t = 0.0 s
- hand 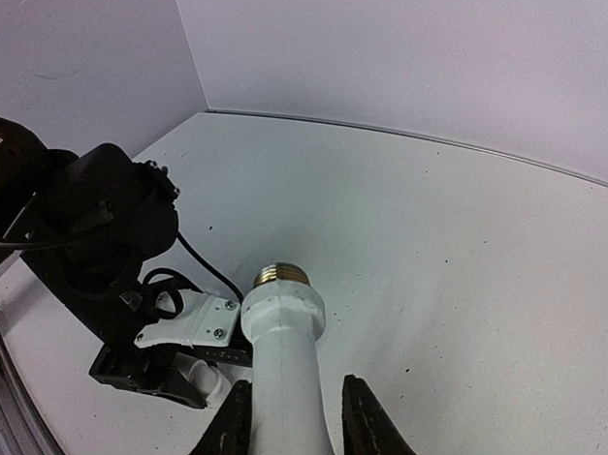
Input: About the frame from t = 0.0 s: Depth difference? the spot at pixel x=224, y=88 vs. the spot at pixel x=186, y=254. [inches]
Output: 14.7
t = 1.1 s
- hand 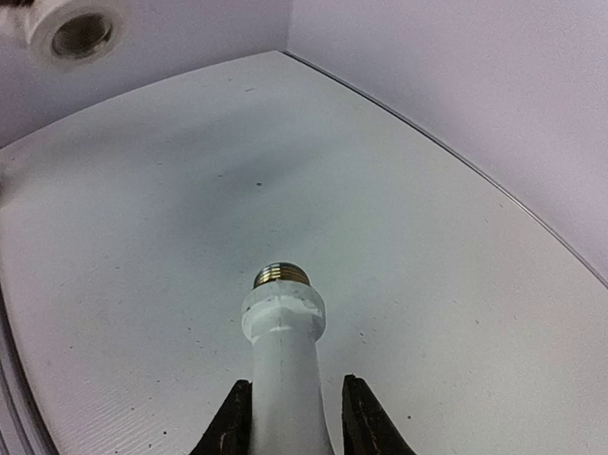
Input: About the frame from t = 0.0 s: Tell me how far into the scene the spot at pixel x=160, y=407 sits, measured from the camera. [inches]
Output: 11.4
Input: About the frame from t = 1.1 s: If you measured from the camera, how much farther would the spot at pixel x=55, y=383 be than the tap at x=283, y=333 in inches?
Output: 5.9
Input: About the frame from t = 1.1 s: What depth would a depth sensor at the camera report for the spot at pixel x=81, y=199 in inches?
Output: 15.1
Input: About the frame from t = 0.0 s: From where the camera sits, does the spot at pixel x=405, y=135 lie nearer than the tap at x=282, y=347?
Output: nope
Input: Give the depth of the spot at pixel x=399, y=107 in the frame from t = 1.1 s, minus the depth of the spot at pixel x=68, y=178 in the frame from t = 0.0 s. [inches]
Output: 19.8
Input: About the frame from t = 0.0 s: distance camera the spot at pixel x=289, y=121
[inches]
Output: 27.9
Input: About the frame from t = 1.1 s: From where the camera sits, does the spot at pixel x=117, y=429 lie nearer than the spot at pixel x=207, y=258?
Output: yep
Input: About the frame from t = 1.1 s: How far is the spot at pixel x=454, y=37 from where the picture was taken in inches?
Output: 19.2
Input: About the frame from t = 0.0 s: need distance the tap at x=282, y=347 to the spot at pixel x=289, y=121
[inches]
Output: 26.7
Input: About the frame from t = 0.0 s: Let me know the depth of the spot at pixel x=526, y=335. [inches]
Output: 11.1
